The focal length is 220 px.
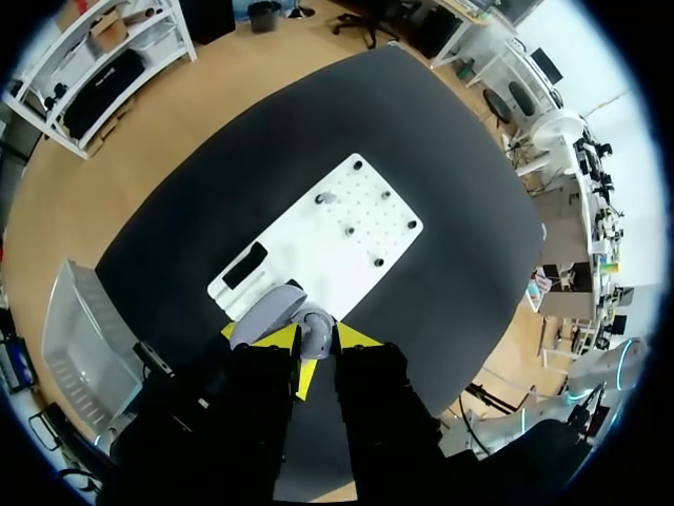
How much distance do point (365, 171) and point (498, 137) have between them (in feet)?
7.44

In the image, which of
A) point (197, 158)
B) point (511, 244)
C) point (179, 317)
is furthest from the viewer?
point (511, 244)

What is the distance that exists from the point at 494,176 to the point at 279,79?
4.485 feet

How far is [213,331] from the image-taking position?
274 mm

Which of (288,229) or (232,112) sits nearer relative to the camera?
(288,229)

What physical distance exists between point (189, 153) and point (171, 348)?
1.15m

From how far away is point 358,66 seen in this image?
351 mm

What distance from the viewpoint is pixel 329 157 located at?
1.051 ft

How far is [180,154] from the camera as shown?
1012 millimetres

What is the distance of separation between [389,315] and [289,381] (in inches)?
10.74

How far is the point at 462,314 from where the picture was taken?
1.104 feet

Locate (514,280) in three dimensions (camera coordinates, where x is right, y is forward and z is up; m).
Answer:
(0.439, 0.370, -0.081)

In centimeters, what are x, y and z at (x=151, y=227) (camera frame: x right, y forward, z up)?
(-27.0, 27.1, 2.9)

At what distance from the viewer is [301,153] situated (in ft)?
1.03

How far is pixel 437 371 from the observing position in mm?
320

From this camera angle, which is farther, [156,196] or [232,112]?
[232,112]

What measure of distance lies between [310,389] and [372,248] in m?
0.23

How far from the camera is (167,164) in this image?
3.266ft

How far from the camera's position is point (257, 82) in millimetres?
1110

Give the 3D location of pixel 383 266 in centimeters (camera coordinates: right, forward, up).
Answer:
(8.6, 31.2, -2.9)

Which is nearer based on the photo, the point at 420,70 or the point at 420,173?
the point at 420,173

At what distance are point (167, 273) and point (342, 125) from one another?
0.36 meters

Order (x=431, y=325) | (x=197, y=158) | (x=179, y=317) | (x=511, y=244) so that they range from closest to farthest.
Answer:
(x=179, y=317) < (x=197, y=158) < (x=431, y=325) < (x=511, y=244)
